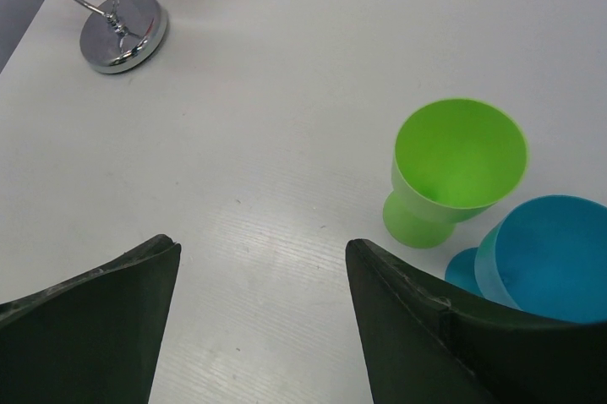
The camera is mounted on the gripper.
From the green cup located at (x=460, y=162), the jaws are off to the left as seen in the photo.
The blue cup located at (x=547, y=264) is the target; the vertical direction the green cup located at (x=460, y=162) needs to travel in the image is down.
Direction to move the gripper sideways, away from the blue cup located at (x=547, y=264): left.
